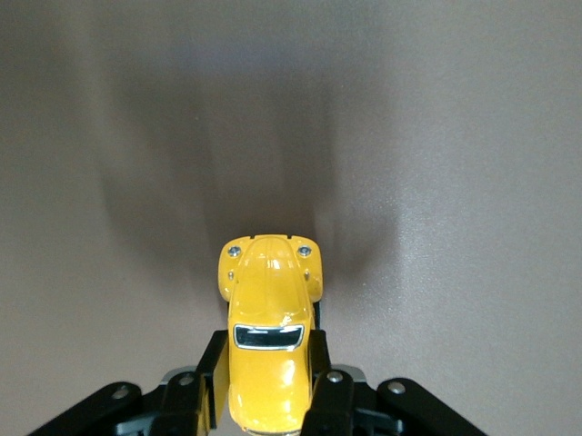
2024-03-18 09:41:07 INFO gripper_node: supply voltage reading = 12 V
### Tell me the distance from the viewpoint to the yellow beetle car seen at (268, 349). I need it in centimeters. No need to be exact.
13

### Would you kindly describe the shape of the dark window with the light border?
It is a wide, narrow shape with rounded corners, roughly a rectangle.

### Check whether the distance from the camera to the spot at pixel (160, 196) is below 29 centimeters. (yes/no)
yes

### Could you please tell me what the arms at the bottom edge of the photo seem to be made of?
Black plastic or metal, with screws

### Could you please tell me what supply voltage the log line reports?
12 V

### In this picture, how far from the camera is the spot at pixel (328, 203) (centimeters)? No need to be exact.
17

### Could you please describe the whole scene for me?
A yellow toy car is seen from above between the two black jaws of a gripper at the bottom of the photo. Behind it is a plain grey surface with soft, blurry shadows. Nothing else stands out in view.

